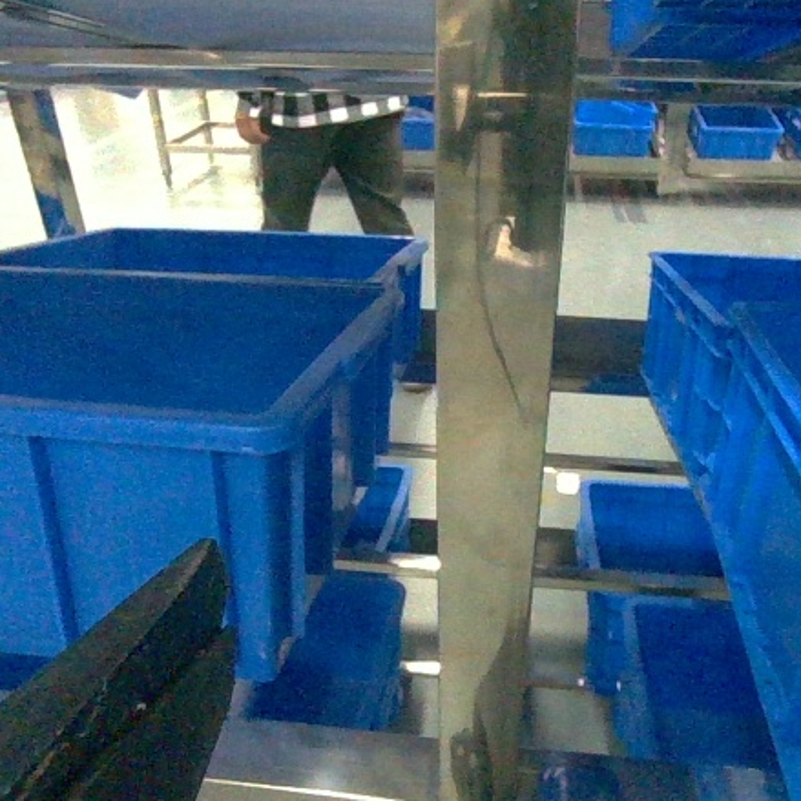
The depth at the blue crate @ (72, 426) is 36.8 cm.
The lateral offset of the blue crate @ (72, 426) from the gripper fingertips is 20.5 cm to the left.
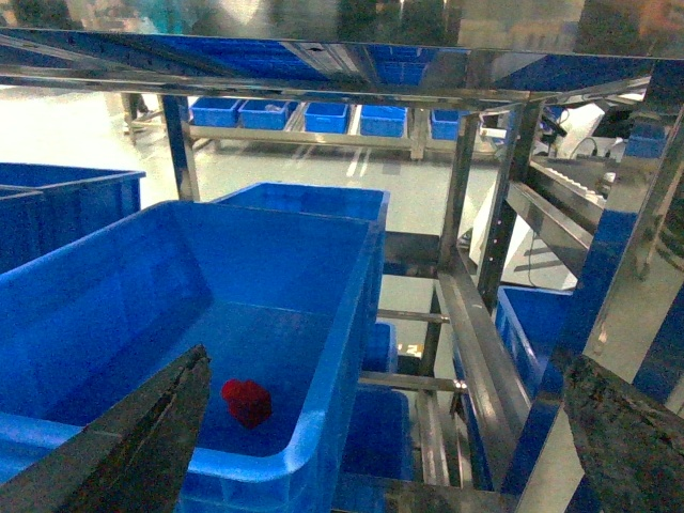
The depth at the red block is 44.8 cm.
The lateral offset of the red block from the gripper fingertips is 11.8 cm to the left.
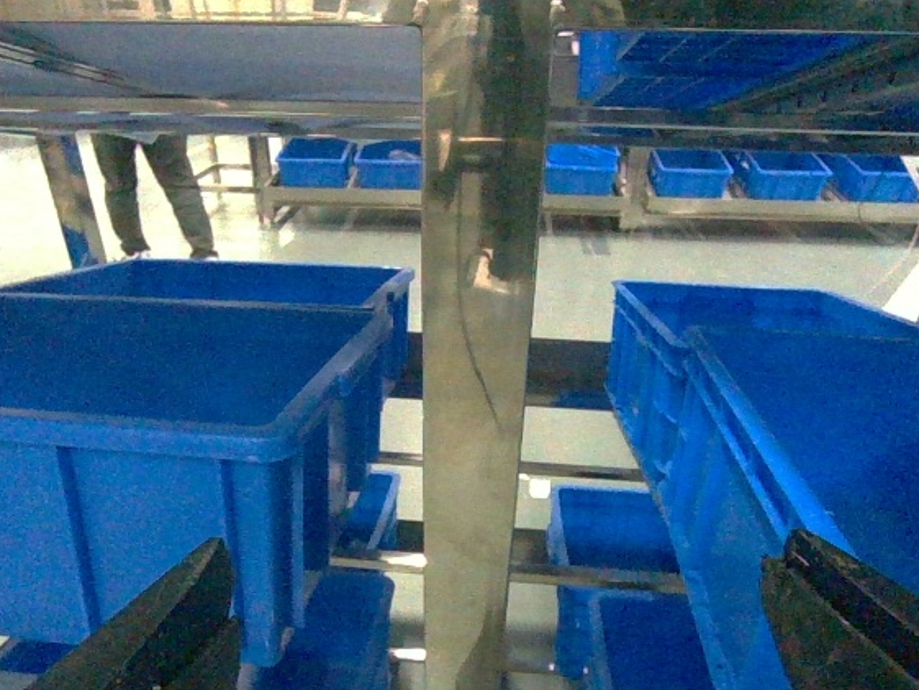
The depth at the blue box @ (94, 436) is 36.8 cm.
The lateral offset of the blue box @ (94, 436) from the gripper fingertips is 20.5 cm to the left.
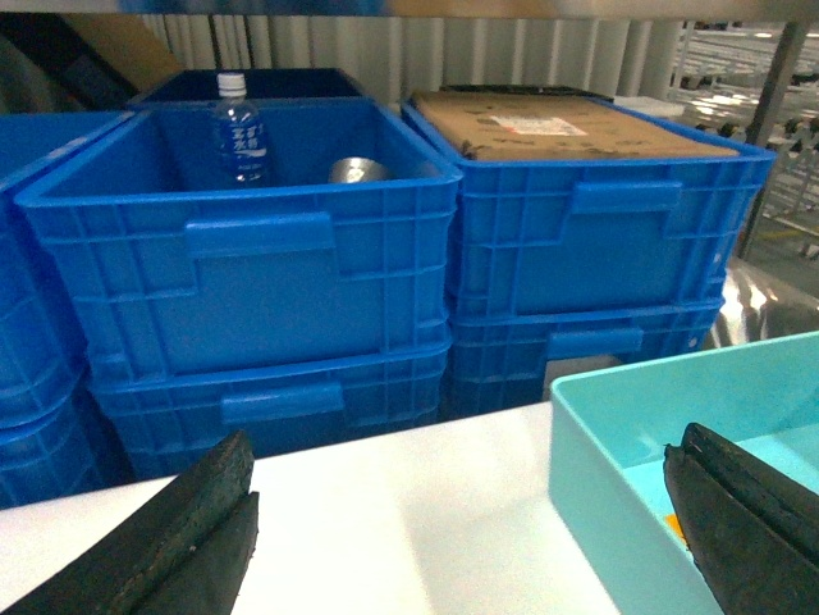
The depth at the blue crate @ (195, 274) is 38.8 cm.
The lateral offset of the blue crate @ (195, 274) from the gripper fingertips is 17.6 cm to the left.
